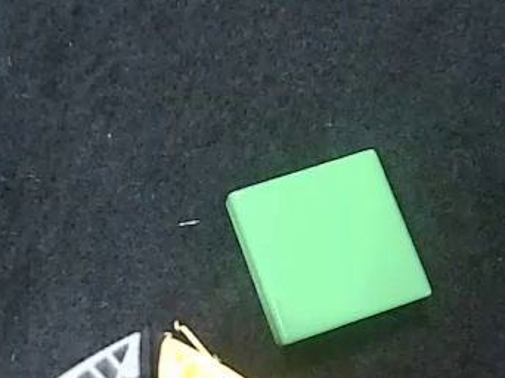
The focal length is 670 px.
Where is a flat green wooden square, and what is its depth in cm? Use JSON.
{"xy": [328, 245], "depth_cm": 14.5}
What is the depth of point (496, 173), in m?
0.159
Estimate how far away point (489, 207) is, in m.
0.158
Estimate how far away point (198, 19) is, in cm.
16.1
